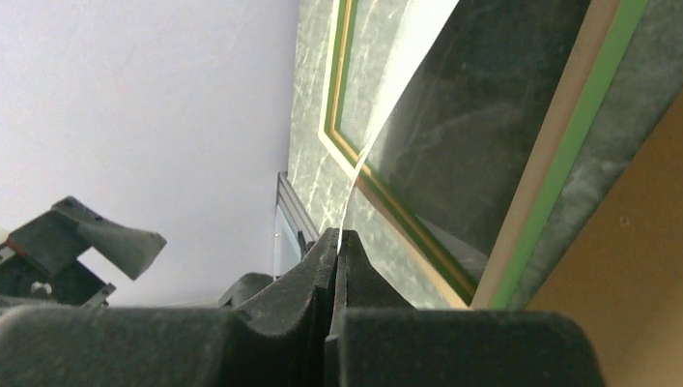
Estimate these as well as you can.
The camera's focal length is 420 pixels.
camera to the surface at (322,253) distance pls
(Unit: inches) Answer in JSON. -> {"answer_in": 4.5}
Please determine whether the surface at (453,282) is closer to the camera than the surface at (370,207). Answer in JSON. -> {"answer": true}
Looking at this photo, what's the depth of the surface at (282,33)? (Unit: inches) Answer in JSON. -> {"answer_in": 26.3}
